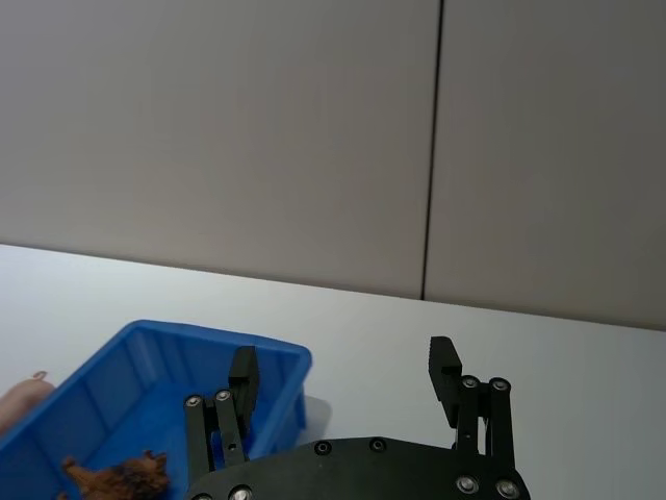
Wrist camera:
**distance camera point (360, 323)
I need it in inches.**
18.2 in

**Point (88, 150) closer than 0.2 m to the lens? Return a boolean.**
false

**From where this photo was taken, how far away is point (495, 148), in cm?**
40.0 cm

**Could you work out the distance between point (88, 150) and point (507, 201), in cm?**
52.7 cm

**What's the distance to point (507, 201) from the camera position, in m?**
0.420 m

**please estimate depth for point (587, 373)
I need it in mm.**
384 mm

